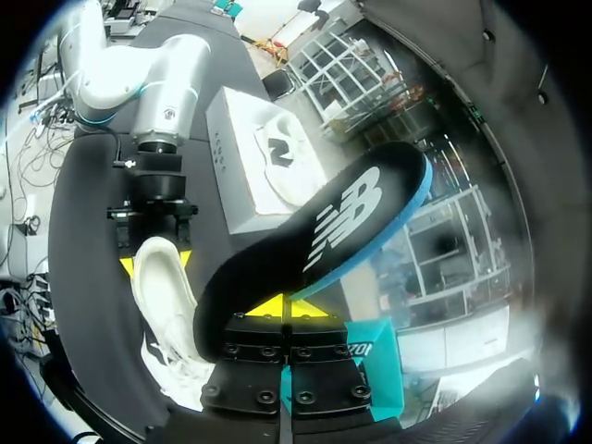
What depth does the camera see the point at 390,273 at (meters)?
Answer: 2.44 meters
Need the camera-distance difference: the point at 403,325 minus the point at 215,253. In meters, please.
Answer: 1.82 meters
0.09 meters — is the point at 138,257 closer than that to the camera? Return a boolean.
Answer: False
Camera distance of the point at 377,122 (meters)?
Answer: 2.98 meters
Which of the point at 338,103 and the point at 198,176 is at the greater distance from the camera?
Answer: The point at 338,103
